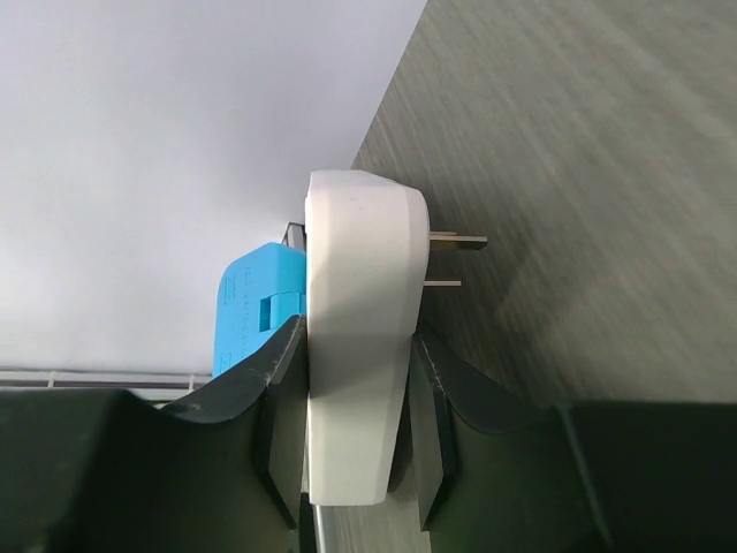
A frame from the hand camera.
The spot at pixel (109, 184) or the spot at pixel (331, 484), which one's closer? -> spot at pixel (331, 484)
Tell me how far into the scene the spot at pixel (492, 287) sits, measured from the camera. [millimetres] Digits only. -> 139
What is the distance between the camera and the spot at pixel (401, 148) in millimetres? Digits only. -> 208
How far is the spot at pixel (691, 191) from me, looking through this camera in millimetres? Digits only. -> 87
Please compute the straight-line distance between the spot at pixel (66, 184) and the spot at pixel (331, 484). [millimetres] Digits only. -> 294
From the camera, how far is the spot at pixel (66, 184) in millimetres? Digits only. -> 320
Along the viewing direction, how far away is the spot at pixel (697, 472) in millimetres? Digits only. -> 31
